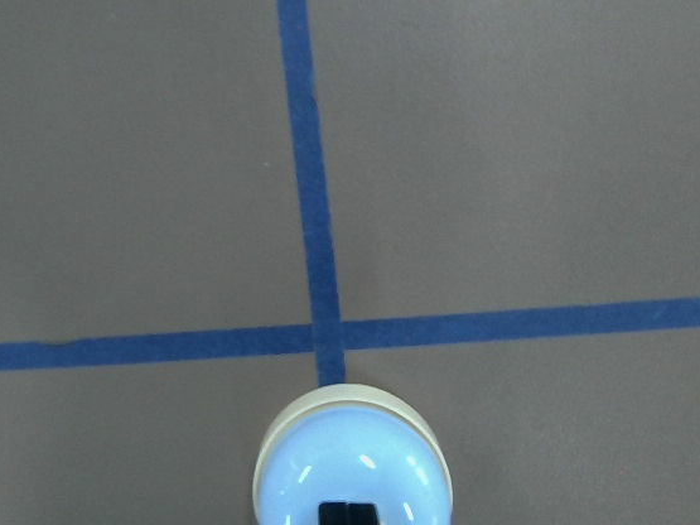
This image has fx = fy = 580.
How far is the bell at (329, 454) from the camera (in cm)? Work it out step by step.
Physical span ≈ 5.7 cm
Endpoints: (259, 454), (443, 454)
Apparent span = 443 − 259 = 184 px
Depth = focal length × physical span / apparent span = 580 × 5.7 / 184 = 18.0 cm
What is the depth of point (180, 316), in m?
0.201
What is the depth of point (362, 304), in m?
0.197
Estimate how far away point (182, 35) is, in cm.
20.0
